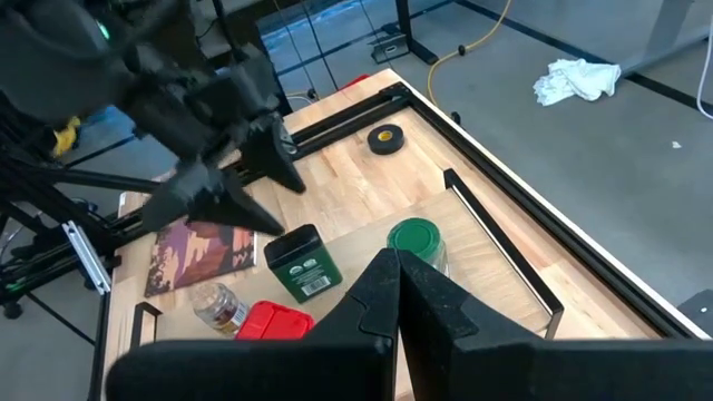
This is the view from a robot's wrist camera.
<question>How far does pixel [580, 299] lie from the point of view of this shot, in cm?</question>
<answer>about 47.5 centimeters</answer>
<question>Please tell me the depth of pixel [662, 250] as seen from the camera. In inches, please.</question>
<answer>about 49.8 inches</answer>
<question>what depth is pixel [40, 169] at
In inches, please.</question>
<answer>about 24.0 inches</answer>
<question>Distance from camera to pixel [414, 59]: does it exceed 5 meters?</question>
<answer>nope</answer>
